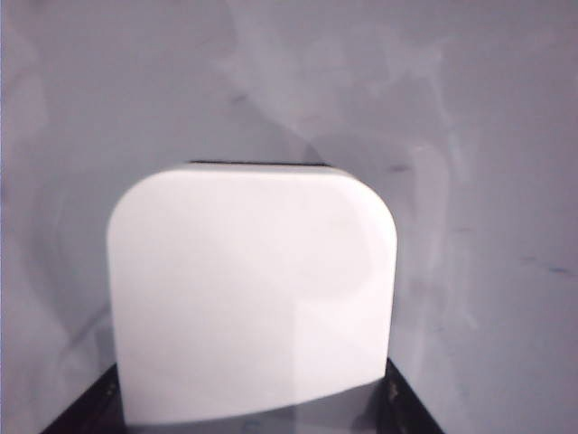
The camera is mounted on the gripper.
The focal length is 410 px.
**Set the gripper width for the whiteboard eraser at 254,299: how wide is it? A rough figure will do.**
Looks like 6 cm.

